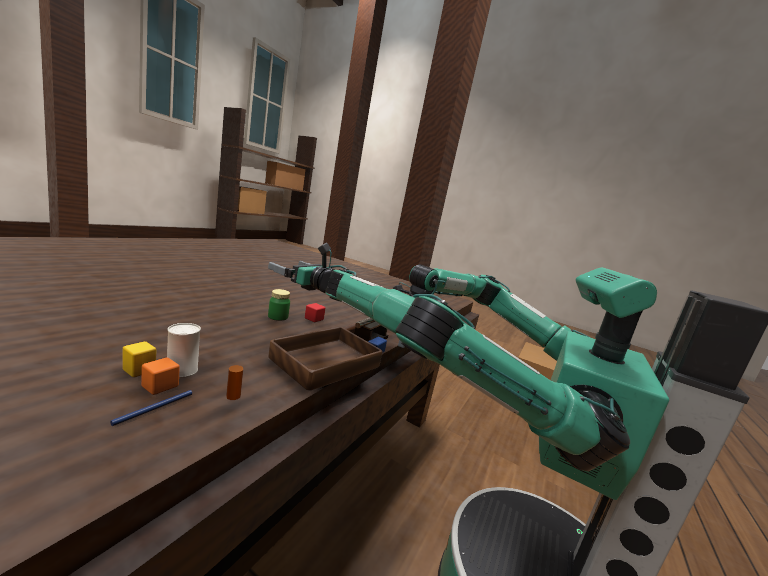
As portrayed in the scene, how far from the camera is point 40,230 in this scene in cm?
411.0

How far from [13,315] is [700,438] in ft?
5.25

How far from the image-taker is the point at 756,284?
13.033 feet

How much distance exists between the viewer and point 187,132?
17.969 feet

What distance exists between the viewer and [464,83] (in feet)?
8.35

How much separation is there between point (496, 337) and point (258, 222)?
5557mm

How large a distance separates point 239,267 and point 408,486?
1.29 m

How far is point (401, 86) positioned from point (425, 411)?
18.885ft

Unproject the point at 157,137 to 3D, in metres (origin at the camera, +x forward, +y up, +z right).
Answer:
(5.136, 2.303, -3.466)

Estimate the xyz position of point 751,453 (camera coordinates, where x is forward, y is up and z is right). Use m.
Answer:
(2.419, -1.192, 2.648)

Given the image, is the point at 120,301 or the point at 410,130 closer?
the point at 120,301

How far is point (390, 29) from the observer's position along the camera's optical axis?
229.81 inches

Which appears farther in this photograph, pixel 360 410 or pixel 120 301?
pixel 120 301

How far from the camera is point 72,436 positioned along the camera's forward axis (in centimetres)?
51.4

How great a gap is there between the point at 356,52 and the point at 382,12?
0.61 metres

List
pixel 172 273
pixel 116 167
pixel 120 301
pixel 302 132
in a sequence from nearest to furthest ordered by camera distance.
1. pixel 120 301
2. pixel 172 273
3. pixel 116 167
4. pixel 302 132

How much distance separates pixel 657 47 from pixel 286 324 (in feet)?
18.77

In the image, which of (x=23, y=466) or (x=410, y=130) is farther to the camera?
(x=410, y=130)

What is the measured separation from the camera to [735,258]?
4.04 metres

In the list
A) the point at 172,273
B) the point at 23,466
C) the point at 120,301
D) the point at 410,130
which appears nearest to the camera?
the point at 23,466

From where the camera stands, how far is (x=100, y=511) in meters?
0.42

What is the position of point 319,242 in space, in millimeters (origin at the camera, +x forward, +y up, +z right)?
(7185, 974, -1380)

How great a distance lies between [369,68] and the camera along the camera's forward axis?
14.979ft
